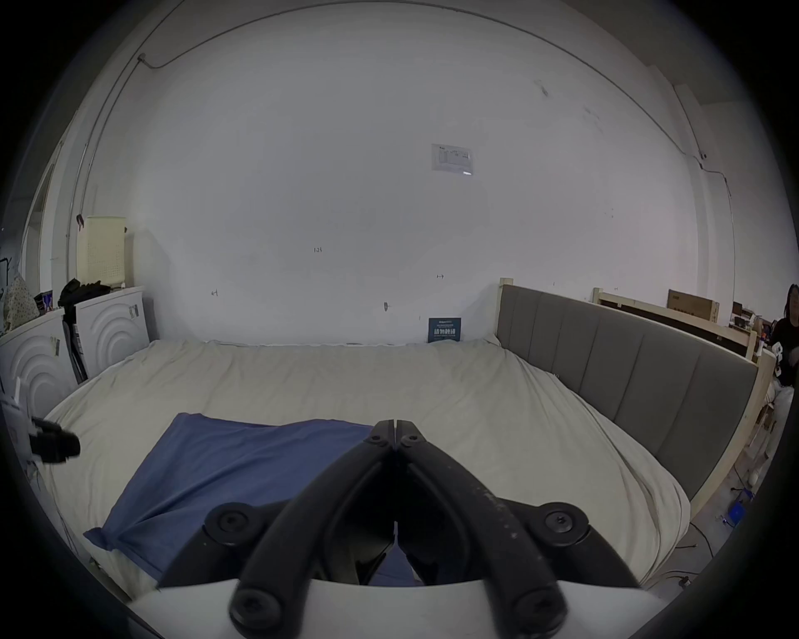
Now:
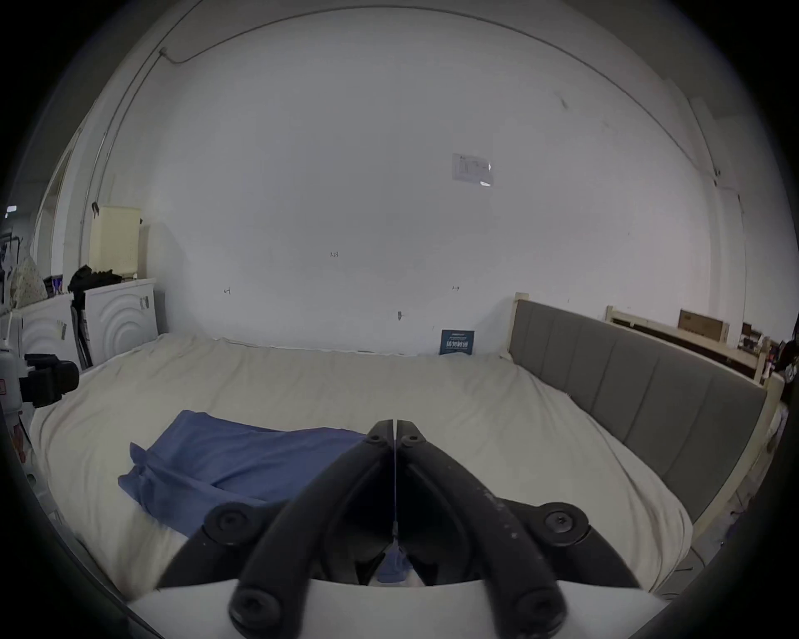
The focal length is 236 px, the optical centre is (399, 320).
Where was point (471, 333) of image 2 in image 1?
[458, 320]
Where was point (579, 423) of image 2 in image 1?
[568, 404]
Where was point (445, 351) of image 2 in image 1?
[433, 339]
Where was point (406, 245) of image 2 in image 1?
[389, 236]
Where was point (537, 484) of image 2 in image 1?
[527, 465]
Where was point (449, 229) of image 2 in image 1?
[431, 218]
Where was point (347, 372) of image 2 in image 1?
[337, 365]
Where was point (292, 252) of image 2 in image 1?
[276, 250]
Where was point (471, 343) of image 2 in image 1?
[458, 330]
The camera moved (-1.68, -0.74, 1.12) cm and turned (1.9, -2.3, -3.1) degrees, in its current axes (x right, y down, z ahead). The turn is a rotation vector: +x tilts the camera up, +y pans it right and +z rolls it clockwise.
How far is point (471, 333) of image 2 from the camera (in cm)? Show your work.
Match in image 1: (458, 320)
Lens distortion: small
Without the rotation = (458, 320) rotated by (-1.9, 2.3, 3.1) degrees = (468, 331)
Disparity in x = 468 - 471 = -3 px, too small to triangulate
Estimated depth: about 120.8 cm
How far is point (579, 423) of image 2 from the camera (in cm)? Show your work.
Match in image 1: (568, 404)
Lens distortion: too large to triangulate
Estimated depth: about 49.0 cm
